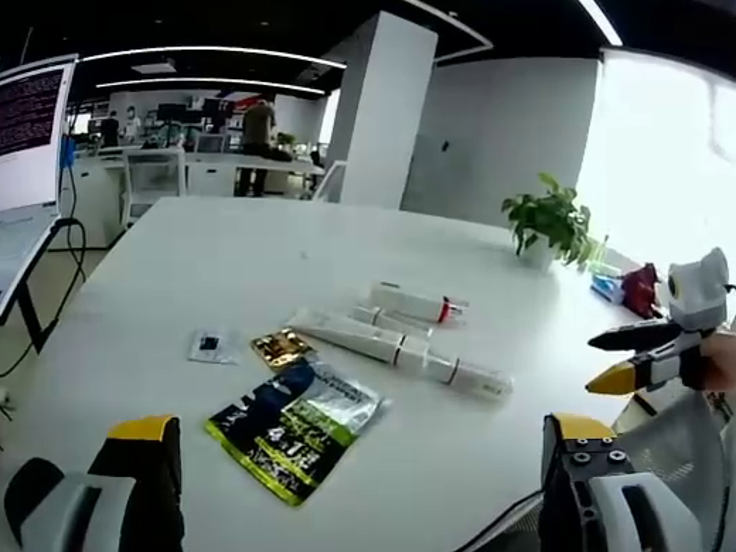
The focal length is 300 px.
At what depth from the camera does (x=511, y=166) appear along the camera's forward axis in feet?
8.695

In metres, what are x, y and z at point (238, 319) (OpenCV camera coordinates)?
(-0.180, 0.059, 0.386)

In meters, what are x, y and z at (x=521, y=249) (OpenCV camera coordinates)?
(0.590, -0.103, 1.043)

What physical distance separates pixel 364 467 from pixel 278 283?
1.163 feet

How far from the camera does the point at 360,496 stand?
0.198 metres

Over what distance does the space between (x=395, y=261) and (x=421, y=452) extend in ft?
1.716

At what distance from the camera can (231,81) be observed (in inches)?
188.42

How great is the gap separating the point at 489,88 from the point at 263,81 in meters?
4.738

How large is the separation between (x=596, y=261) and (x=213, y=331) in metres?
1.747

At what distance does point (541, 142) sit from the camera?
2.316 metres

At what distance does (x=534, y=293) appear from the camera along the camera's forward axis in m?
0.738

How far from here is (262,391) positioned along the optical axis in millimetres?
281

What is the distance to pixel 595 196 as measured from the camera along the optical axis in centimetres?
196.7

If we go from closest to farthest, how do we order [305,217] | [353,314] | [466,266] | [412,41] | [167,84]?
[353,314]
[466,266]
[305,217]
[412,41]
[167,84]

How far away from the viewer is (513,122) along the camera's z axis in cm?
255.6

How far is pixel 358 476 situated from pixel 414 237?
84.1 centimetres

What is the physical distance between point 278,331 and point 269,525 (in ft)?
0.847

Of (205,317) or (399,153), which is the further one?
(399,153)

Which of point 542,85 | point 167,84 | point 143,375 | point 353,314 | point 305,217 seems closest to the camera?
point 143,375

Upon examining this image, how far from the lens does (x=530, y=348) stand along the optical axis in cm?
46.8

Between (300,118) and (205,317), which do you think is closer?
(205,317)

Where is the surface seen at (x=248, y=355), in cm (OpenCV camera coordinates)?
(-14.2, 9.4, 32.7)

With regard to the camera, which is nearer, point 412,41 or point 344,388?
point 344,388
